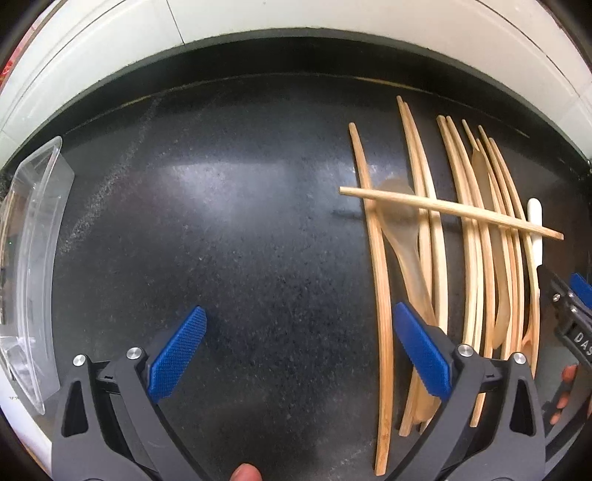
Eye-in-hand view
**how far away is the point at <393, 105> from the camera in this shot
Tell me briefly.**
About 5.9 inches.

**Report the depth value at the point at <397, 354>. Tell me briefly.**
Around 4.3 inches.

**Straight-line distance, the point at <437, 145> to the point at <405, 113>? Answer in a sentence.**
They're about 1.4 inches apart.

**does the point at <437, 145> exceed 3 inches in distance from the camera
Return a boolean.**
True

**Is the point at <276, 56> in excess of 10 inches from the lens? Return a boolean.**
False

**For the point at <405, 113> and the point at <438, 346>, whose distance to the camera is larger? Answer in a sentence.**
The point at <405, 113> is more distant.

